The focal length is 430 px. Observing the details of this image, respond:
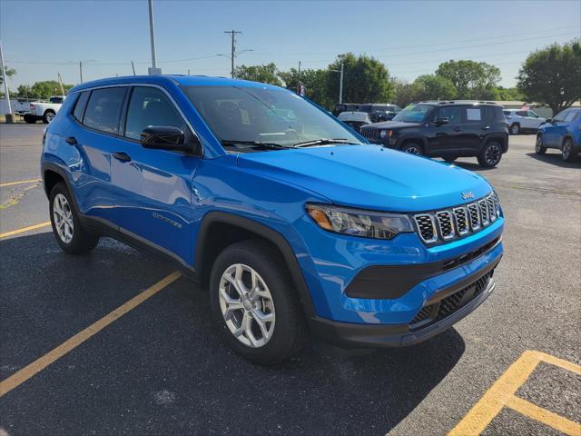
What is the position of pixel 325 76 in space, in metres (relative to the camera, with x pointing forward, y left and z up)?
(65.56, -5.36, 21.64)

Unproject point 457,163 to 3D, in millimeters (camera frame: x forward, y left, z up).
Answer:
(13992, -5479, 1797)

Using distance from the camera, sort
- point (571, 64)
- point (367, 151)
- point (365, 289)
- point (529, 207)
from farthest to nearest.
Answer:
point (571, 64) > point (529, 207) > point (367, 151) > point (365, 289)

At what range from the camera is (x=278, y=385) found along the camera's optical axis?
8.38 ft

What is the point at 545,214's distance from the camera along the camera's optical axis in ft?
22.7

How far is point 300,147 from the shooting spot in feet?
10.1

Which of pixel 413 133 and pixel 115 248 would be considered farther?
pixel 413 133

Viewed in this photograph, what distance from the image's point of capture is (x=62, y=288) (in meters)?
3.80

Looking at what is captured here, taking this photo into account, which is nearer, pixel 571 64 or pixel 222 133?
pixel 222 133

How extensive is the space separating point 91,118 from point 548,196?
8.23 m

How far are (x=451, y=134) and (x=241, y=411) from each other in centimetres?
1094

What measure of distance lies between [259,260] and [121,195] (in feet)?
5.46

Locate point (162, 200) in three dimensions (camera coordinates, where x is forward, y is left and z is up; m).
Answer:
(3.11, 0.94, 0.13)

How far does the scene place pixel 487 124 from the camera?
12188 mm

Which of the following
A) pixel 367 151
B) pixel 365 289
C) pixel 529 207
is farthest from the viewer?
pixel 529 207

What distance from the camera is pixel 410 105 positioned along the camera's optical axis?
1241 centimetres

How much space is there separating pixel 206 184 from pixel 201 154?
0.23 m

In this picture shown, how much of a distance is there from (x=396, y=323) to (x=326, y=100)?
75.7 metres

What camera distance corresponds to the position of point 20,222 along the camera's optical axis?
5.79 m

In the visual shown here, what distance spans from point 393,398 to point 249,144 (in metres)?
1.84

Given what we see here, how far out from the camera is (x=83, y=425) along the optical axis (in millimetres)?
2195

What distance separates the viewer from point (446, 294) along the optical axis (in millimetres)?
2348

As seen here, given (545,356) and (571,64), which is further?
(571,64)
